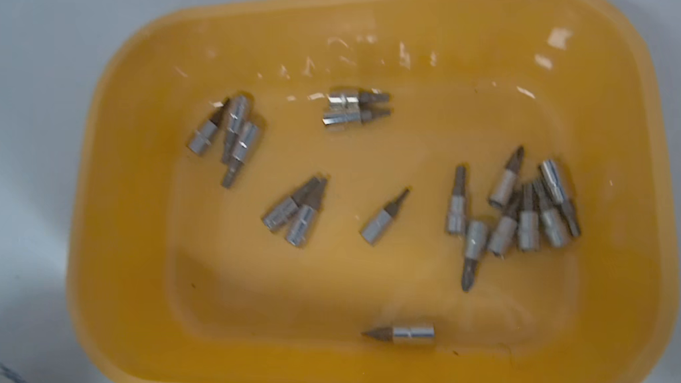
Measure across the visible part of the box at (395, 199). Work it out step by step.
Actual size ≈ 23.9 cm
Opposite edges: (75, 199), (672, 199)
Apparent size = 672 − 75 = 597 px
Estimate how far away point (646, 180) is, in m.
0.17
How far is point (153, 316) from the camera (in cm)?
24.1
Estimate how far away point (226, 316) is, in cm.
24.0
